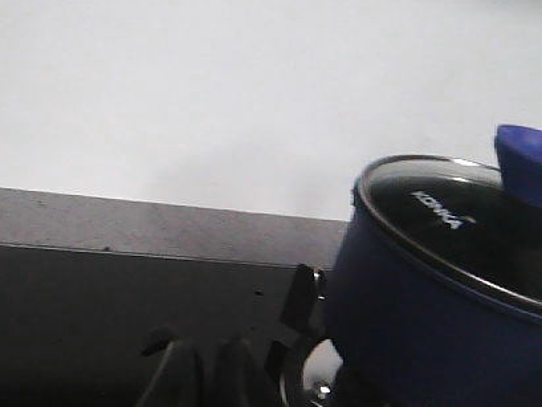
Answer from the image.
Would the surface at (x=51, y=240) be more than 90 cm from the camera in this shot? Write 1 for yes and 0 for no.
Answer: 0
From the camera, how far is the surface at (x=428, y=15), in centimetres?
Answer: 57.7 cm.
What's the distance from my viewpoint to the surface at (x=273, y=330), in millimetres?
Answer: 469 mm.
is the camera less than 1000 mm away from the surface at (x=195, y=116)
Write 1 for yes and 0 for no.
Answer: 1
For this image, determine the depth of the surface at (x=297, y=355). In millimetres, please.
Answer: 436 mm.
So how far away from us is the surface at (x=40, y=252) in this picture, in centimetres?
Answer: 47.9 cm.
